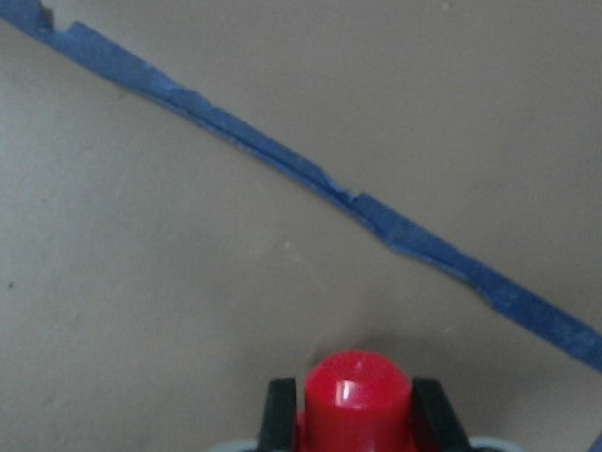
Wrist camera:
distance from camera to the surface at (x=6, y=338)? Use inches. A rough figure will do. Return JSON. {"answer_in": 7}
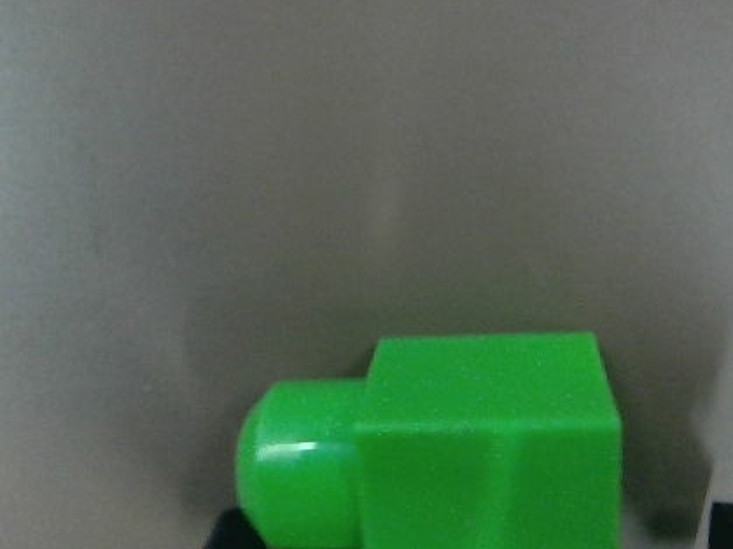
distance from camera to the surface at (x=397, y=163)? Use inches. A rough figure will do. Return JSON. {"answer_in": 5}
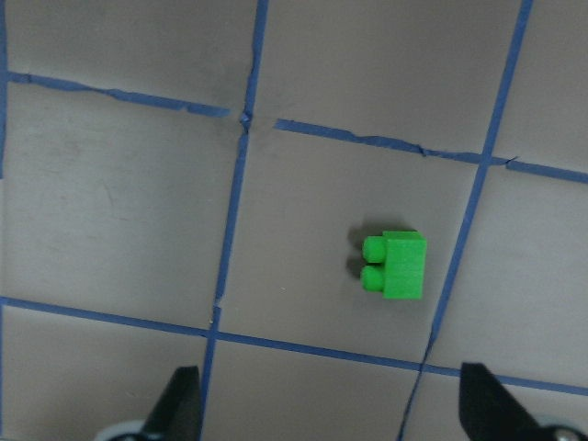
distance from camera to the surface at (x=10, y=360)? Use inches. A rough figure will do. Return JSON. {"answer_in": 19}
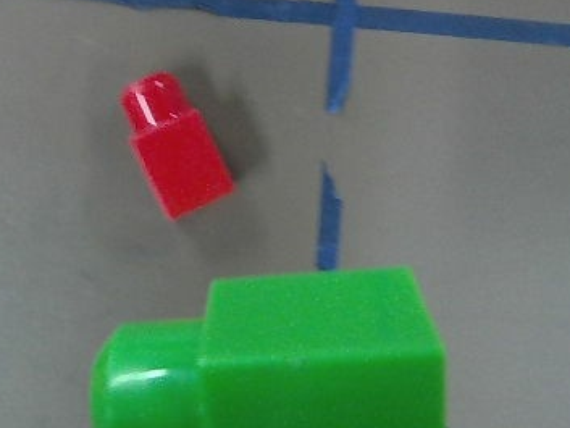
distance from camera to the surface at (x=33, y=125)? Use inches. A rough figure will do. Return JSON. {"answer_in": 13}
